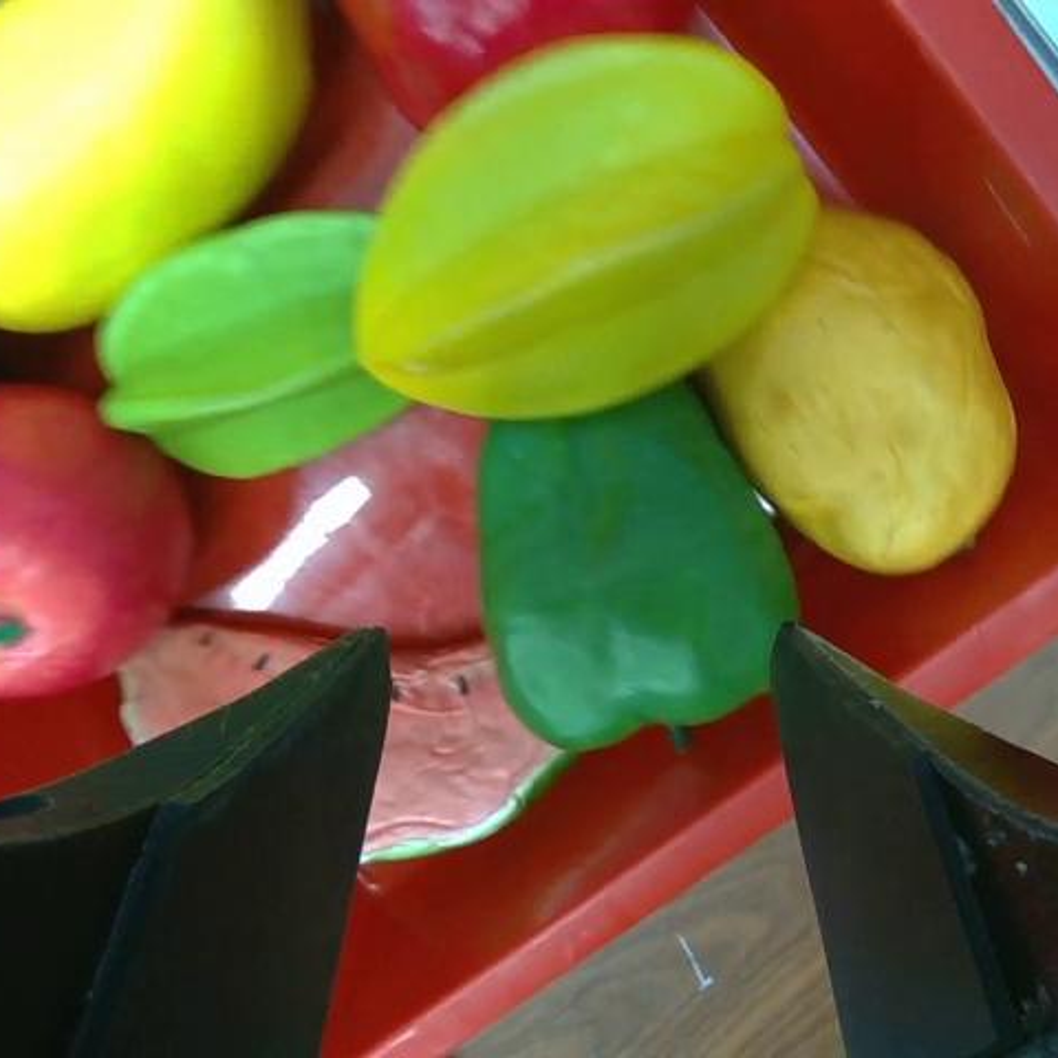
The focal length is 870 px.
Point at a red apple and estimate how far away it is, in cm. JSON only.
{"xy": [27, 527], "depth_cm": 19.4}
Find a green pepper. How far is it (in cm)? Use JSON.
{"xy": [640, 594], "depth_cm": 18.5}
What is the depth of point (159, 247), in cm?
20.6
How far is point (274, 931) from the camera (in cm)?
9.6
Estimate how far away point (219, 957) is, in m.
0.082
